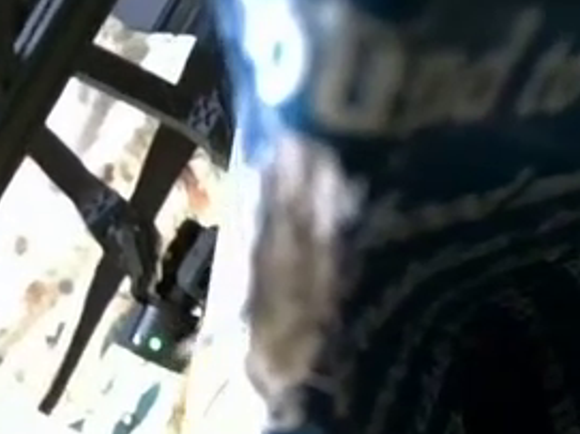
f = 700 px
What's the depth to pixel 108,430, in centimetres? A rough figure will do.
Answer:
259 centimetres
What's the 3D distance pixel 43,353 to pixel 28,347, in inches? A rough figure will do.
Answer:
3 inches
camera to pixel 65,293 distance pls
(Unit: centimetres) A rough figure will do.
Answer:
270 centimetres
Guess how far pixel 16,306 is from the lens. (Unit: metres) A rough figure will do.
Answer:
2.76 metres
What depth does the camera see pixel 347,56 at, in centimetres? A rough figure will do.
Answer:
5 centimetres
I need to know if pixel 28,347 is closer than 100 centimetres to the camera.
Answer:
no
